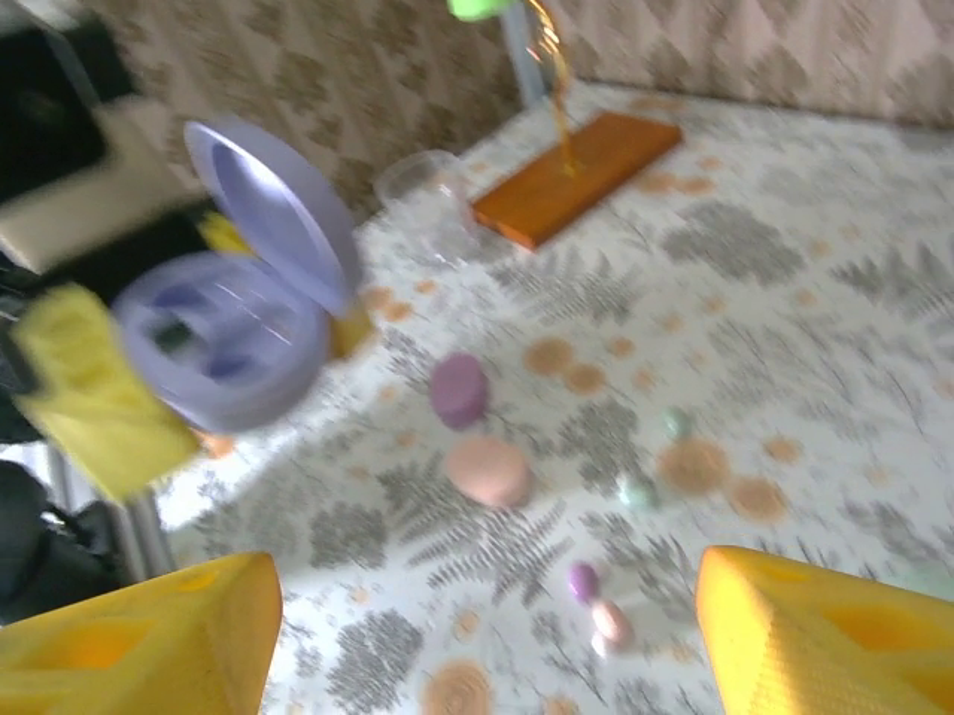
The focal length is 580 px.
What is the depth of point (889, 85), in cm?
52.0
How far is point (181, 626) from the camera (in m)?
0.068
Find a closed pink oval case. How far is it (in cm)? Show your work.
Pixel: (489, 469)
Edge pixels: (450, 450), (530, 490)
Size in pixels = √((530 - 450)² + (490 - 450)²) = 89 px
True size ≈ 6.1 cm
Distance = focal length × true size / size in pixels = 580 × 6.1 / 89 = 39.8 cm
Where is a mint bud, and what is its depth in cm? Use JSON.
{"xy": [638, 492], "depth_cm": 35.2}
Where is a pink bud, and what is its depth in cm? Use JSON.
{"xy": [608, 626], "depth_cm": 30.4}
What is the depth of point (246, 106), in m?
0.658
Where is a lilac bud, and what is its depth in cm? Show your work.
Pixel: (582, 578)
Edge pixels: (583, 562), (583, 604)
Size in pixels = 604 - 562 = 42 px
True size ≈ 2.2 cm
Distance = focal length × true size / size in pixels = 580 × 2.2 / 42 = 30.4 cm
